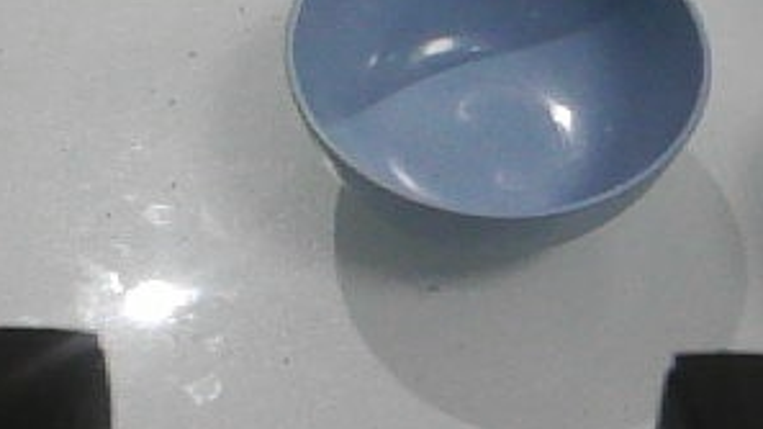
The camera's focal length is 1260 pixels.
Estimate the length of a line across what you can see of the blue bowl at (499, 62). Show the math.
Real size ≈ 13.3 cm
Edge pixels: (289, 60), (710, 60)
Apparent size = 710 - 289 = 421 px
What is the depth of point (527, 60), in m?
0.46
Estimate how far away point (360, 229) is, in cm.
42.3
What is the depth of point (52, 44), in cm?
47.3
